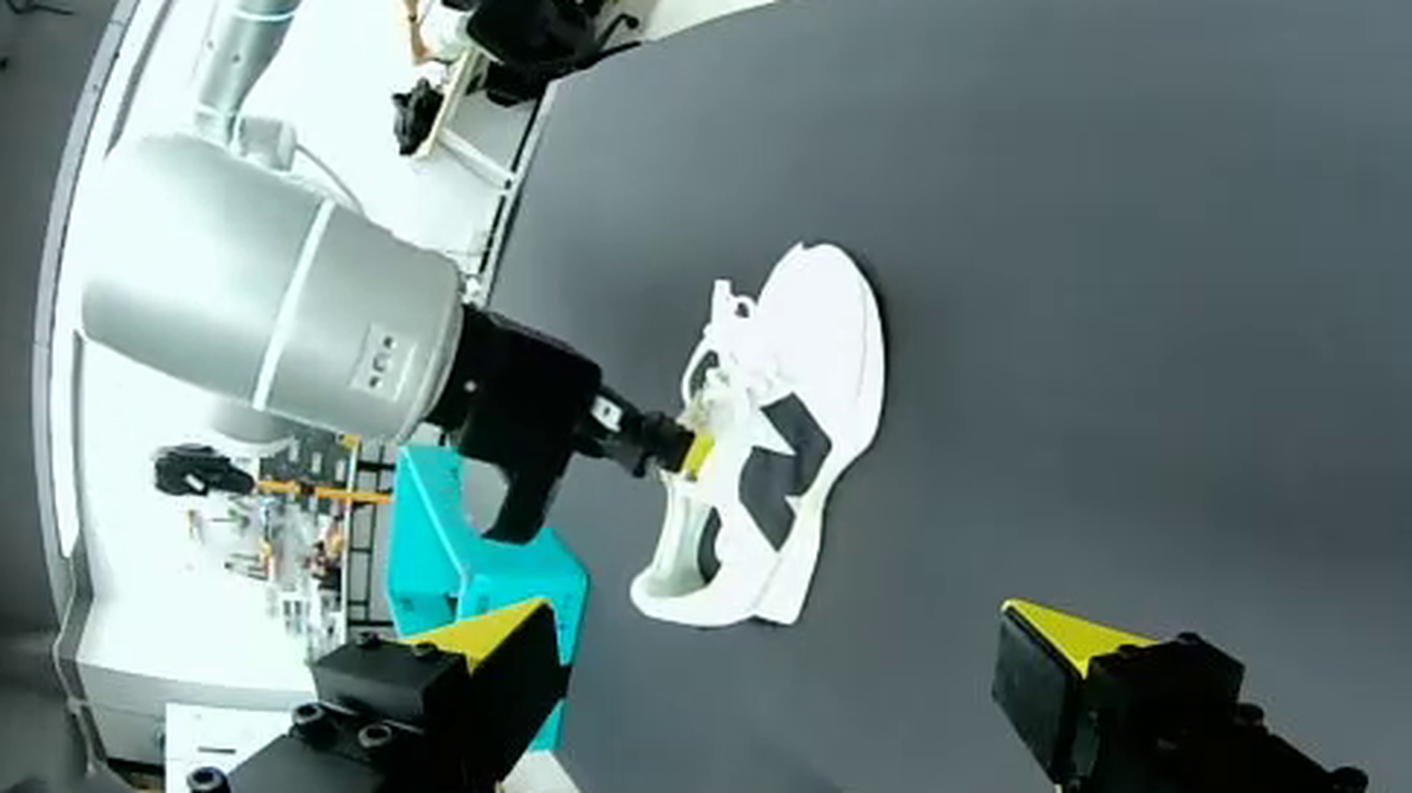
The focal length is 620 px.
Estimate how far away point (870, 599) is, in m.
0.409
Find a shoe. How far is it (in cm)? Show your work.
Pixel: (780, 380)
Opposite edges: (725, 624), (819, 244)
Apparent span = sqrt((819 - 725)**2 + (624 - 244)**2) = 391 px
Real span ~ 29.2 cm
Distance = focal length * real span / apparent span = 620 * 29.2 / 391 = 46.3 cm
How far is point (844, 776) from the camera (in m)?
0.390
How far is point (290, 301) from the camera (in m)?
0.178
